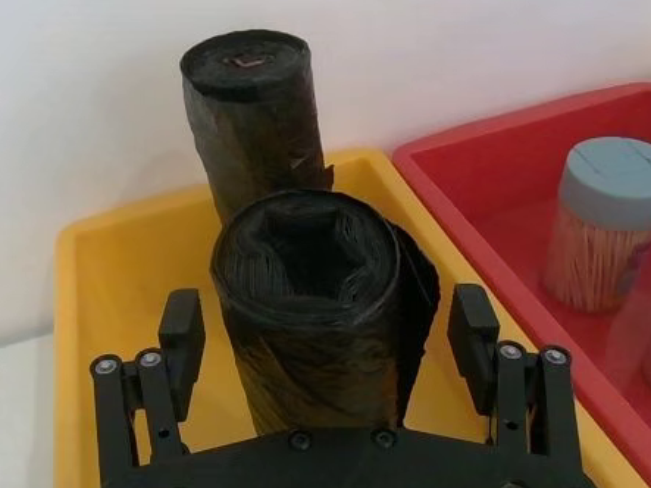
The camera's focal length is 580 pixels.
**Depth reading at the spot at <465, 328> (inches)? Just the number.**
6.2

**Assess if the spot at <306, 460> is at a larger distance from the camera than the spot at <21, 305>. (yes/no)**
No.

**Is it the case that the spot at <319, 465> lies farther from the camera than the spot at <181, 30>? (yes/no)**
No.

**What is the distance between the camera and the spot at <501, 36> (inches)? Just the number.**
12.8

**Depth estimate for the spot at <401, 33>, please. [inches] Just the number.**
11.8

